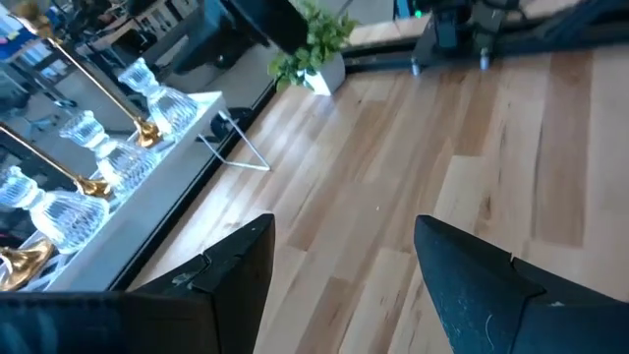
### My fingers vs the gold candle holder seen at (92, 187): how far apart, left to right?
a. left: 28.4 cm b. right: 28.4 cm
a

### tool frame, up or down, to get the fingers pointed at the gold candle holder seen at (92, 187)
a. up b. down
b

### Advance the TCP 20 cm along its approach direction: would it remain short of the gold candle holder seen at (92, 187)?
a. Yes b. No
a

